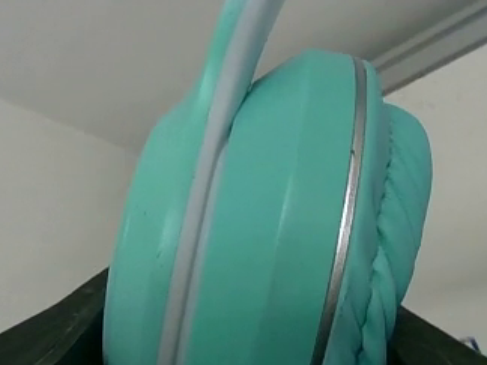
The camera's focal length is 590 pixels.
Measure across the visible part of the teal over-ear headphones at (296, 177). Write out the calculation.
Actual span ≈ 5.1 cm
Edges: (145, 149), (427, 202)
Span in pixels = √((427 − 145)² + (202 − 149)²) = 287 px
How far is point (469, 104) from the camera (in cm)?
49.4
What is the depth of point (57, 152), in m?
0.662
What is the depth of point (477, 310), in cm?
44.0
